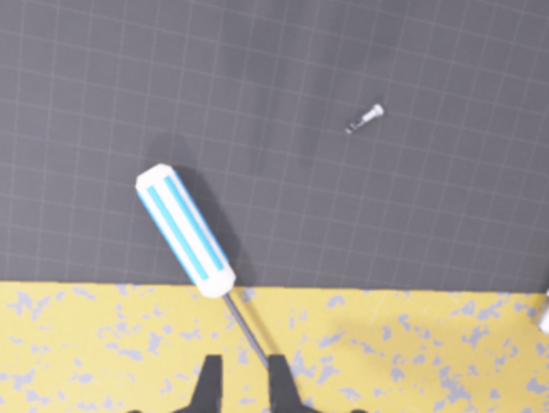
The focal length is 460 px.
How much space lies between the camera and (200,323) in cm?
21.5

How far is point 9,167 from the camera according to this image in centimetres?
19.3

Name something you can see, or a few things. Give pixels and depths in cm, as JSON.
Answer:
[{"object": "bolt", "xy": [365, 118], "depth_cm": 21.8}, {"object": "screwdriver", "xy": [192, 240], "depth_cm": 19.4}]

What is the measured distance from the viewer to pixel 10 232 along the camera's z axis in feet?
0.64

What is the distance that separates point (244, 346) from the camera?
0.725 ft

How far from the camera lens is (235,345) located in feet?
0.72

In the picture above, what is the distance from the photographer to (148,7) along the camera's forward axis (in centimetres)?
19.9

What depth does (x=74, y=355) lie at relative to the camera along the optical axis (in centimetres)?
20.5
